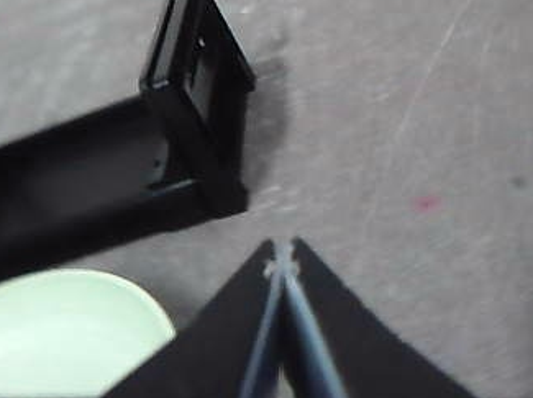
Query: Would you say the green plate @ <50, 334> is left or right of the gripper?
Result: left
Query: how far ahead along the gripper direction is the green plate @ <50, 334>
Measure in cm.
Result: 15.8
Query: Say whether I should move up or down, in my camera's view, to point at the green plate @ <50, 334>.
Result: down
